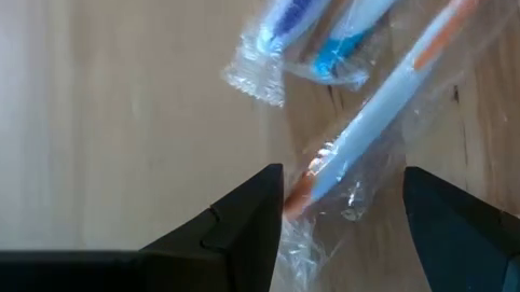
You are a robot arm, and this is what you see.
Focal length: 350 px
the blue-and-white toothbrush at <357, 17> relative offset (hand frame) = 0.2 inches to the right / 2.0 inches up / 0.9 inches forward
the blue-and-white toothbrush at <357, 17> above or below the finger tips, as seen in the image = above
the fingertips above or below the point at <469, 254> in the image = above
